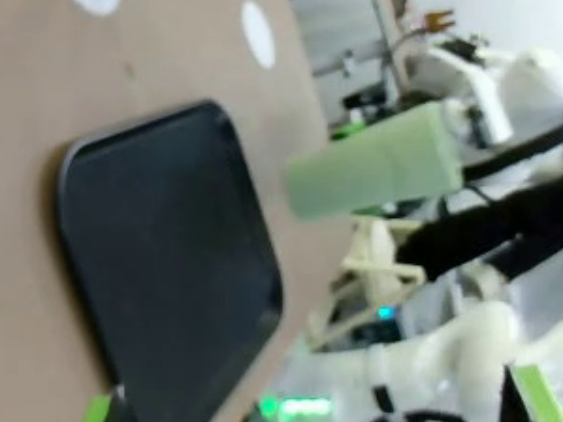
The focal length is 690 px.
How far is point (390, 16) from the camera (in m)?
2.207
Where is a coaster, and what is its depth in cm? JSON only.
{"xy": [98, 0], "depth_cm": 59.4}
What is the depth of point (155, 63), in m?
0.667
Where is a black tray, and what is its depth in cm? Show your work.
Location: (157, 208)
Edges: (129, 127), (217, 407)
Apparent span = √((217 − 129)² + (407 − 127)²) = 294 px
Real span ≈ 26.3 cm
Depth = focal length × real span ÷ apparent span = 690 × 26.3 ÷ 294 = 61.7 cm
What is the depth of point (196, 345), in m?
0.606
